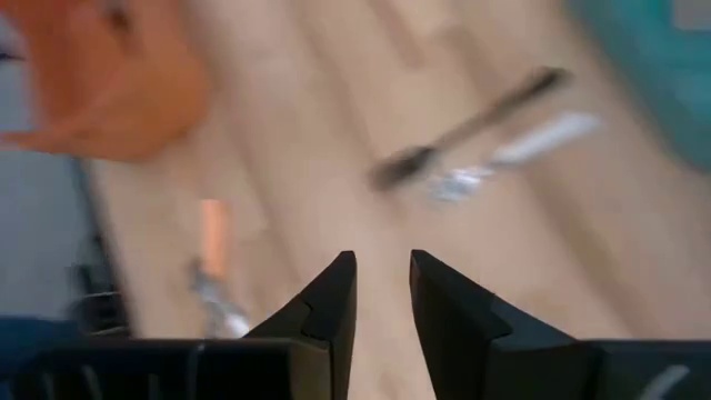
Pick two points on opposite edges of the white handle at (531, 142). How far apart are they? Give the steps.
Actual size: about 9.6 cm
Endpoints: (492, 161), (592, 115)
Size in pixels = sqrt((592 - 492)^2 + (161 - 115)^2) = 110 px
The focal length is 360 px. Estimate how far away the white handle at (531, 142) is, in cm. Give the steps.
Depth = focal length * actual size / size in pixels = 360 * 9.6 / 110 = 31.4 cm
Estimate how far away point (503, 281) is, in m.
0.32
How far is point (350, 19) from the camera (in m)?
0.40
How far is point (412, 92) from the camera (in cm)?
36.8
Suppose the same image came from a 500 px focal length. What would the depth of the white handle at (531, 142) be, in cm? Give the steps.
Depth = focal length * actual size / size in pixels = 500 * 9.6 / 110 = 43.6 cm
